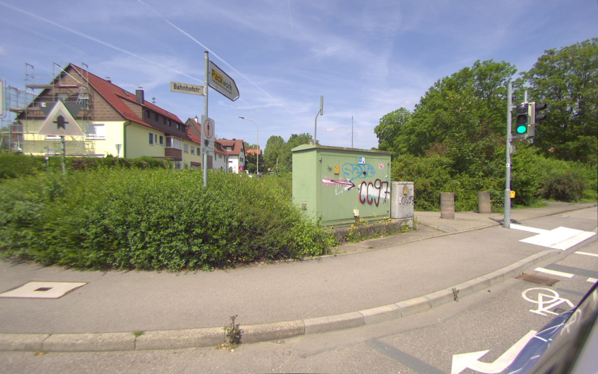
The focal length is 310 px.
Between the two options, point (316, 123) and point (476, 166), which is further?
point (476, 166)

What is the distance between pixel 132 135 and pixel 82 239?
29470 mm

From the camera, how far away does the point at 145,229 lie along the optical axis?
14.7 ft

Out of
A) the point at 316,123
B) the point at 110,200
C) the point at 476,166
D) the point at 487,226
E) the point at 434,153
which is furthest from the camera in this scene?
the point at 434,153

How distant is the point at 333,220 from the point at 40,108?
32627 mm

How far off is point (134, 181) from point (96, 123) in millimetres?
29557

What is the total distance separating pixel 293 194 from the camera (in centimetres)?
749

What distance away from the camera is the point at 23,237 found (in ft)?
15.3

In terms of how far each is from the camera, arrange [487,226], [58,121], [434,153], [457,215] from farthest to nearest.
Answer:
[58,121], [434,153], [457,215], [487,226]

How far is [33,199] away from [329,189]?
5377 mm

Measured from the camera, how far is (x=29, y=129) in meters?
29.1

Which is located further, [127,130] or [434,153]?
[127,130]

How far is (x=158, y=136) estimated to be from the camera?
118 feet

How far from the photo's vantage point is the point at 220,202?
16.0ft

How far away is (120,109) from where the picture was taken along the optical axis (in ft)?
97.2

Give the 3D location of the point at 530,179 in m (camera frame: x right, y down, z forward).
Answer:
(12.85, -0.23, 16.84)

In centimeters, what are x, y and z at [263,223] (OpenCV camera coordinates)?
(-50, 63, 497)

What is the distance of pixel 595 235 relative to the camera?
344 inches

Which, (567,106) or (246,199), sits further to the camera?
(567,106)

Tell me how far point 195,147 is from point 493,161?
135 ft

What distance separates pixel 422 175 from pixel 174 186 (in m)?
15.3

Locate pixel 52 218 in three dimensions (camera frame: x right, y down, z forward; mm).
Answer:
(-3617, 502, 4612)

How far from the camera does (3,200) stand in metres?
4.62
